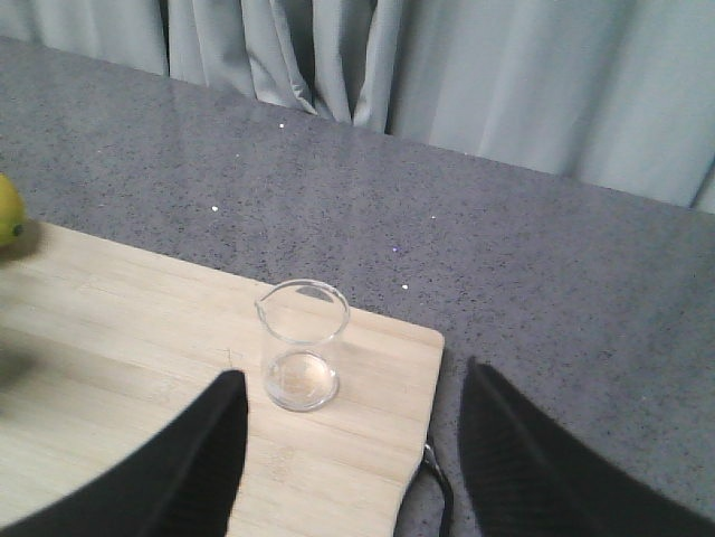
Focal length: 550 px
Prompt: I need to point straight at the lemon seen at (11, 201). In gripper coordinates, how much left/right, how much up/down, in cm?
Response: 22.8 to the left / 2.4 down

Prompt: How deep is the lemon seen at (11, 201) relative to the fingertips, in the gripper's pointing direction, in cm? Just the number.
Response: 25.9

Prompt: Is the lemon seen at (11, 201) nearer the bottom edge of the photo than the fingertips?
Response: no

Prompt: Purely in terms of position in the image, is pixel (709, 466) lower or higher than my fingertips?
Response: lower

